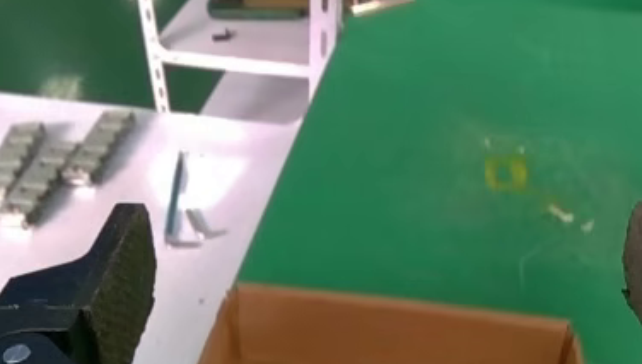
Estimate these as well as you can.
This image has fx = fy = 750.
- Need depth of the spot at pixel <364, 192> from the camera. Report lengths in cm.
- Somewhere near 53.3cm.
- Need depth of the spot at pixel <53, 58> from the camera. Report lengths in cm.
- Somewhere near 224.1cm.
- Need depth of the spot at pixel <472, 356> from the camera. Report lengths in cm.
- Somewhere near 38.5cm.
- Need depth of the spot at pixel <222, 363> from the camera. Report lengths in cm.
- Somewhere near 38.6cm.
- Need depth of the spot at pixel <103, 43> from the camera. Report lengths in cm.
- Somewhere near 231.5cm.
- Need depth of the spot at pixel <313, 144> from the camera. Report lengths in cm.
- Somewhere near 57.9cm.
